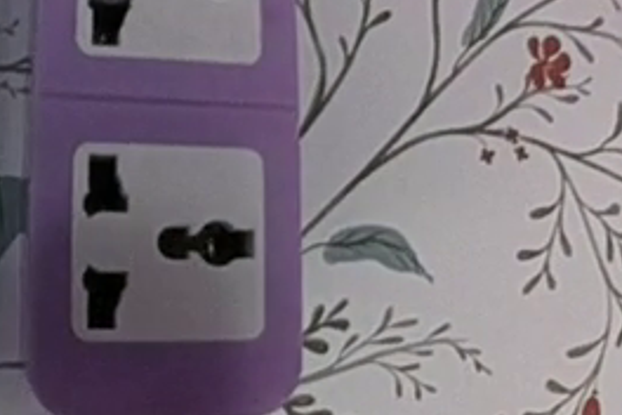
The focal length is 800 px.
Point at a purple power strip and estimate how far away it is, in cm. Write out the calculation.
Location: (166, 64)
Opposite edges: (36, 48), (295, 48)
Size in the image = 295 - 36 = 259 px
Real size ~ 4.7 cm
Depth = focal length * real size / size in the image = 800 * 4.7 / 259 = 14.5 cm
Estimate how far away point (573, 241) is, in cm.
19.3
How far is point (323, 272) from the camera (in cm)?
17.6
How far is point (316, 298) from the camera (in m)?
0.175
